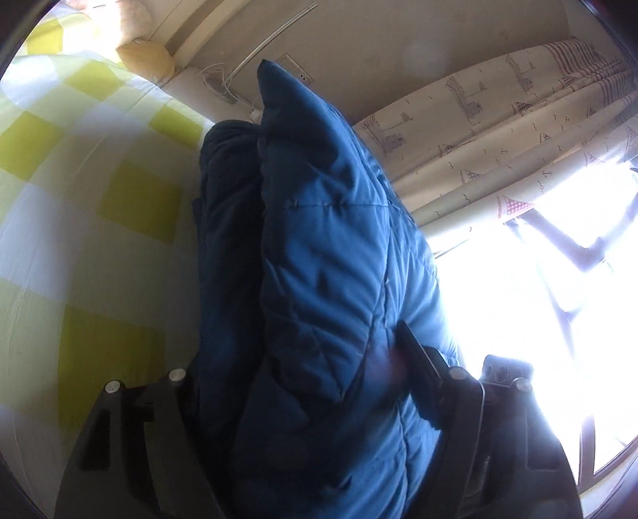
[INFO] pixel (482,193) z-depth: 49.8 cm
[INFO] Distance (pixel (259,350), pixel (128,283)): 8.0 cm
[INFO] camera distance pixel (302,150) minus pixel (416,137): -63.9 cm
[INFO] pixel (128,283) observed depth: 10.0 cm
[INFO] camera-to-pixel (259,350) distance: 8.9 cm
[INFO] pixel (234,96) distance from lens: 69.2 cm
